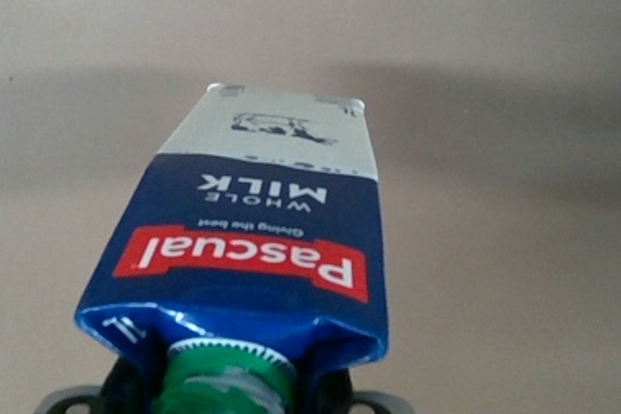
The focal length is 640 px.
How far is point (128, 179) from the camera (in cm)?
51.6
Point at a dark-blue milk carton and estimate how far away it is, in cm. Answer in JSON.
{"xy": [240, 275], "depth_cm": 13.5}
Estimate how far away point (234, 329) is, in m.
0.127
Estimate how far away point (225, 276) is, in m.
0.135
